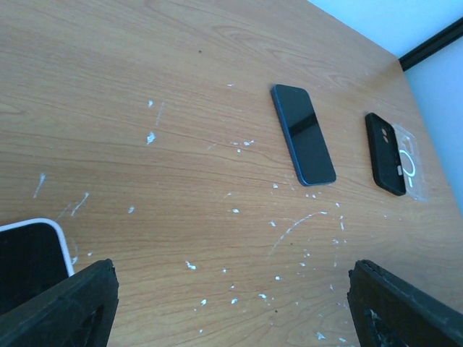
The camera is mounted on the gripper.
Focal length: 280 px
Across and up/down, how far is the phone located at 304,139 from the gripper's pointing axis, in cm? right: 9.7, down: 4.5
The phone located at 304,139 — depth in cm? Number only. 38.0
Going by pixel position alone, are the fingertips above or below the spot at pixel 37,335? above
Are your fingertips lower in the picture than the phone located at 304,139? yes
